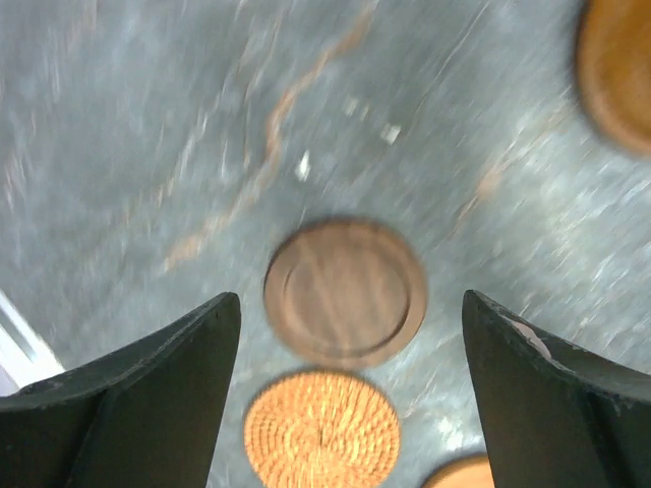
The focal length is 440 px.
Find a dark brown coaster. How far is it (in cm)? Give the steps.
Pixel: (345, 292)
Opposite edges: (262, 293), (426, 293)
Apparent size = 426 - 262 = 164 px
Real size: about 9.1 cm
Distance = focal length * real size / apparent size = 440 * 9.1 / 164 = 24.4 cm
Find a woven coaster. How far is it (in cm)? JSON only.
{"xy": [321, 430], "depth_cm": 26.9}
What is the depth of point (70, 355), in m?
0.26
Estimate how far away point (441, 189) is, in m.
0.23
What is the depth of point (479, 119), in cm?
22.1
